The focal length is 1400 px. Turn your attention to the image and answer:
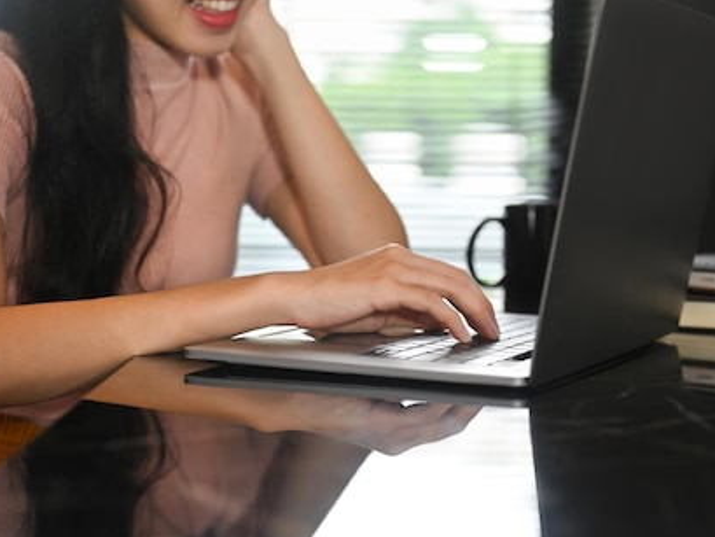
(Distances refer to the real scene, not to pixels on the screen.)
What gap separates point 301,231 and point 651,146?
2.85 feet

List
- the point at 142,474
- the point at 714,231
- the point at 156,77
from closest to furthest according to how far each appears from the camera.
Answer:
1. the point at 142,474
2. the point at 156,77
3. the point at 714,231

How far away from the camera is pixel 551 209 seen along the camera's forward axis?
1589 mm

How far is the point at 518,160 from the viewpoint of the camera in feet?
9.85

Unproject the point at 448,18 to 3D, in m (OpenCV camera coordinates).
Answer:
(0.19, -0.54, 2.99)

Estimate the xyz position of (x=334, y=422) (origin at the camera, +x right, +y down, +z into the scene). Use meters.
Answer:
(-0.01, 0.09, 0.86)

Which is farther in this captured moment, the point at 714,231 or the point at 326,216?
the point at 714,231

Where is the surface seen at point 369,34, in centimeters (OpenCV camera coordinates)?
(3, -50, 298)

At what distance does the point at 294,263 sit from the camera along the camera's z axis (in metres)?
3.03

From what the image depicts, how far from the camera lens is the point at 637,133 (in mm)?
984

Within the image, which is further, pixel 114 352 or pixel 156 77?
pixel 156 77

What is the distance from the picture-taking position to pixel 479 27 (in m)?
2.98

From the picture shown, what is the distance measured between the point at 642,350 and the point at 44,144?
65 cm

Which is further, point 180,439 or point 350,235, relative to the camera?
point 350,235

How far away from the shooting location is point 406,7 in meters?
2.98

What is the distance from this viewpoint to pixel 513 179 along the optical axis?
9.83 feet

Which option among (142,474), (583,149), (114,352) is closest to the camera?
(142,474)

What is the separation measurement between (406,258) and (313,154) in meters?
0.59

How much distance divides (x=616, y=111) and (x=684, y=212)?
0.89 feet

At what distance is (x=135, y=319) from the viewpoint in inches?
44.5

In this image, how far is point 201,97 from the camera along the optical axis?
174 cm

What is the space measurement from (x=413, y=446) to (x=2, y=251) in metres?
0.62

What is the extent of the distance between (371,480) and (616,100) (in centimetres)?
35
